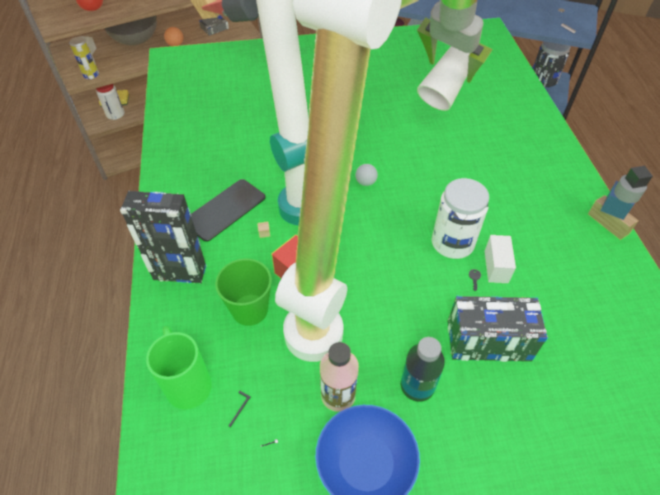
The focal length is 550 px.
> What is the depth value of the block near x=612, y=221?
998 millimeters, roughly.
> From the box near x=496, y=328, how far is the cup near x=445, y=80?
My estimate is 411 millimeters.
> Checking: how far is the mug near x=174, y=362 from my camera right now?
I'd say 821 millimeters.
> Distance from camera: which is greater, the box near x=496, y=328 or pixel x=175, y=278?
Pixel x=175, y=278, it's more distant.
> Estimate the distance between the camera and the cup near x=445, y=80.
It's roughly 902 millimeters from the lens.
> Work out how far pixel x=624, y=201 is from the camera's viewpoint.
I'd say 949 millimeters.
> Work out how far pixel x=500, y=245 is from the camera's viewpoint.
The depth is 938 millimeters.
